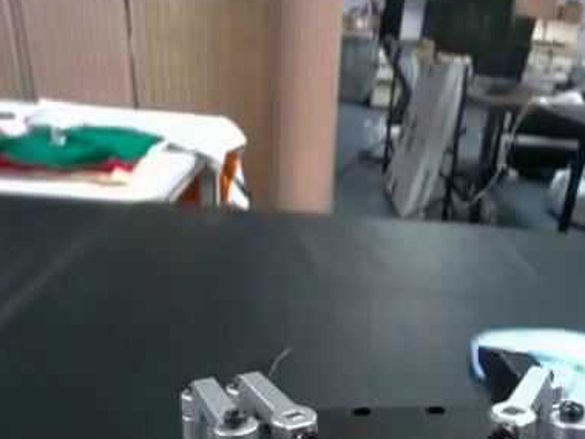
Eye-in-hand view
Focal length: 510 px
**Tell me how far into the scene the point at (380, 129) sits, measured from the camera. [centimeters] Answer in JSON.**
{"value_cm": 427.2}

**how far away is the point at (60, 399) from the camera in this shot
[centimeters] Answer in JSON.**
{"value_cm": 37.8}

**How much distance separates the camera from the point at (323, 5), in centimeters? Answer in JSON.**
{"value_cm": 151.6}

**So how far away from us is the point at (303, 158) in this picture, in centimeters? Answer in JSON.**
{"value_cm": 180.5}

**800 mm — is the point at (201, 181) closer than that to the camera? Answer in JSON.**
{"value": false}

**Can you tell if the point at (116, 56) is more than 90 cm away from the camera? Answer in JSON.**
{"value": true}

